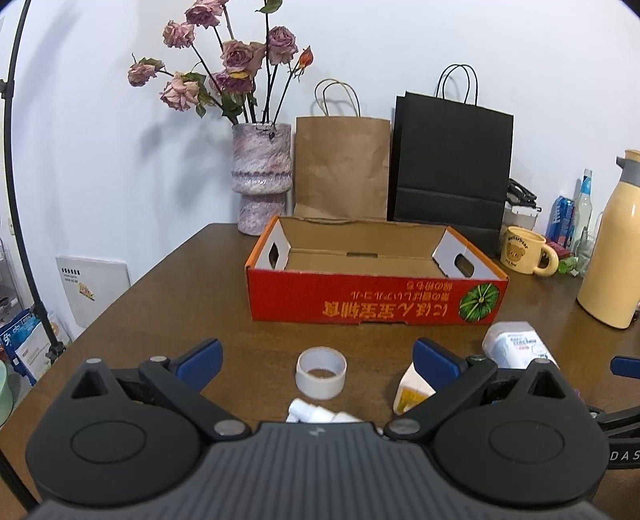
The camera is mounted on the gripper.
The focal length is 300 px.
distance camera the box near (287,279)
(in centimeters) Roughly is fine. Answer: 33
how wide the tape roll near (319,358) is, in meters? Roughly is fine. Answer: 0.04
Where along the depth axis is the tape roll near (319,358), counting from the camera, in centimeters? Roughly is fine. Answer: 28
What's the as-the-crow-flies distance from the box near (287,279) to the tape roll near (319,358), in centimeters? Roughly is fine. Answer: 10
